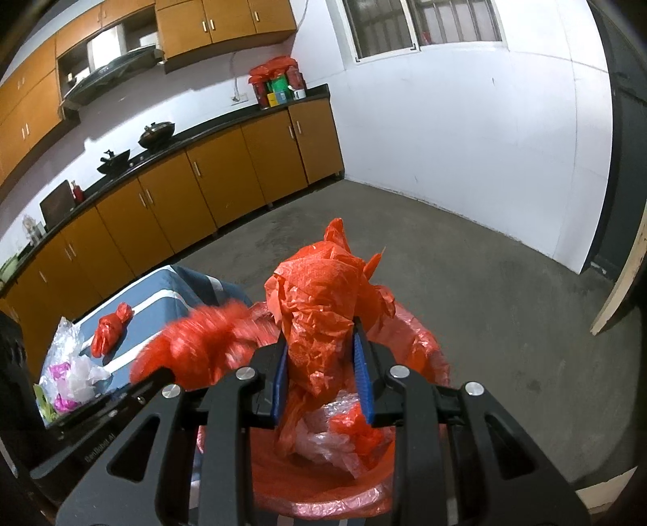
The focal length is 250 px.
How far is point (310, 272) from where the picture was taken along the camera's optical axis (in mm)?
101

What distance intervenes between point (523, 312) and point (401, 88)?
1.301 m

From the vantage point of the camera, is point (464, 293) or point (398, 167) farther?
point (398, 167)

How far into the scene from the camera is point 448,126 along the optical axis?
40.54 inches

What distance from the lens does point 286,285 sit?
0.341 ft

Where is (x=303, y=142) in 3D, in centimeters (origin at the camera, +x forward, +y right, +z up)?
(174.6, -15.1, 92.2)

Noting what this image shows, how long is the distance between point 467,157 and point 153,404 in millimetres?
1394

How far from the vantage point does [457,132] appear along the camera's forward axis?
1.010m

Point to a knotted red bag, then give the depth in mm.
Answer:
[323, 299], 97 mm

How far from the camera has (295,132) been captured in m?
1.678

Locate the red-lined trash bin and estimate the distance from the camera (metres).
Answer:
(425, 343), 0.237 metres

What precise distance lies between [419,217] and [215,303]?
1185 millimetres

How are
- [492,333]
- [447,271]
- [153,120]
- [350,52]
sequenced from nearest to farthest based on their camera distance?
[492,333]
[447,271]
[350,52]
[153,120]

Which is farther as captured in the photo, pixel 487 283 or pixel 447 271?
pixel 447 271

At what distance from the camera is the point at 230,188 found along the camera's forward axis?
1621 mm

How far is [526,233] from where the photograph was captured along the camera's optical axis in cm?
92.9

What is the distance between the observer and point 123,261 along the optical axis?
136.8 centimetres

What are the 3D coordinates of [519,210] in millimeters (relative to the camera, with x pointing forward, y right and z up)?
(914, 951, 258)

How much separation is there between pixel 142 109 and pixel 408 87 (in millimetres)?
2022
